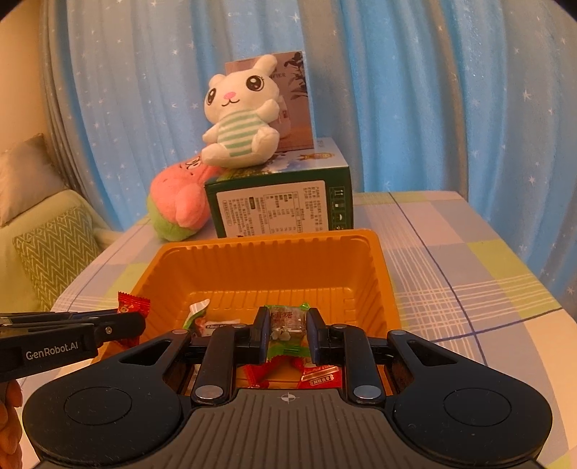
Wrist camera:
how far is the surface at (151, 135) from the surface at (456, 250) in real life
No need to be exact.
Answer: Approximately 39 inches.
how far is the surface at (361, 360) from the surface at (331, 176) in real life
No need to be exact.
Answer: Approximately 12 inches.
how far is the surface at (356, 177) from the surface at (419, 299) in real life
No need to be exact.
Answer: Approximately 15 inches.
